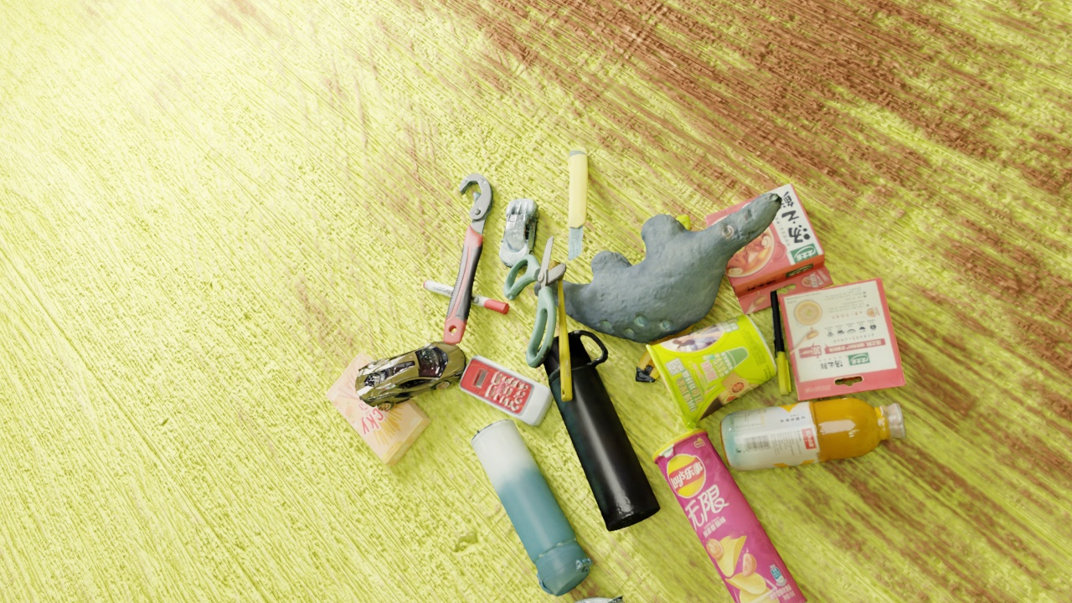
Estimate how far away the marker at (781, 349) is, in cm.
90.2
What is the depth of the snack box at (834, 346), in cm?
87.3
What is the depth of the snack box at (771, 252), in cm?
93.3
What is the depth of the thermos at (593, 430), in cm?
94.2
